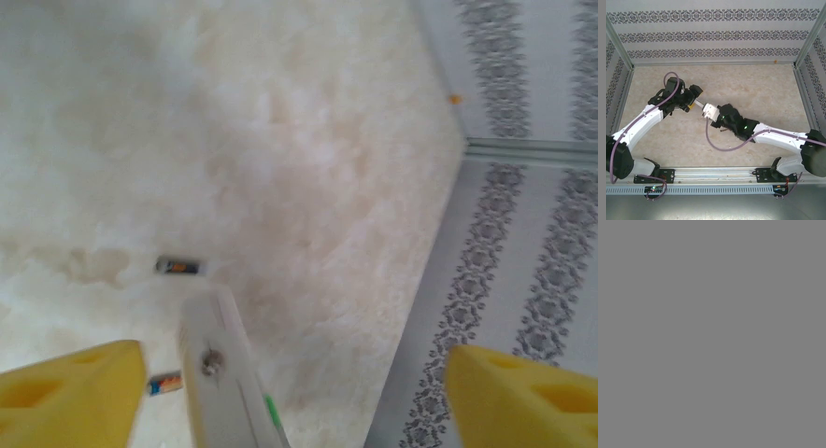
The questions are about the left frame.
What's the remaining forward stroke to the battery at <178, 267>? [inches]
About 6.6 inches.
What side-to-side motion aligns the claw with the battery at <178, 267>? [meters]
Left: 0.089 meters.
